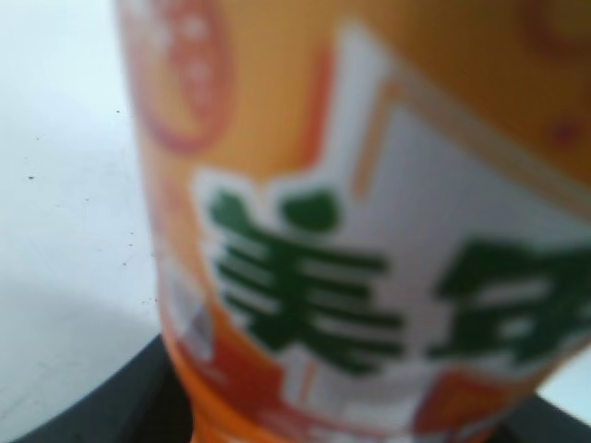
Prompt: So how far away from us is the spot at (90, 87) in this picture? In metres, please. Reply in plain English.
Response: 0.29 meters.

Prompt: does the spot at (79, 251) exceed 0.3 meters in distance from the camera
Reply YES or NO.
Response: NO

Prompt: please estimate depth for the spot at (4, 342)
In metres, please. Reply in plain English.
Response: Somewhere near 0.17 meters.

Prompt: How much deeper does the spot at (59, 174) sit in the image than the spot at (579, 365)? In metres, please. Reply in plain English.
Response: 0.05 meters farther.

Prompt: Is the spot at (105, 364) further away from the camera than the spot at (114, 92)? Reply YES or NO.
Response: NO

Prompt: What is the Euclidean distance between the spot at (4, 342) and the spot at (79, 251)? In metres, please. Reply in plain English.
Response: Straight line: 0.05 meters.

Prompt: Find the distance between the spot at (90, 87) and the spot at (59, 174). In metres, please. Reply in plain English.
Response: About 0.08 meters.

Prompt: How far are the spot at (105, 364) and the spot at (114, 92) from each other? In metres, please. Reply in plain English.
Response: roughly 0.18 meters

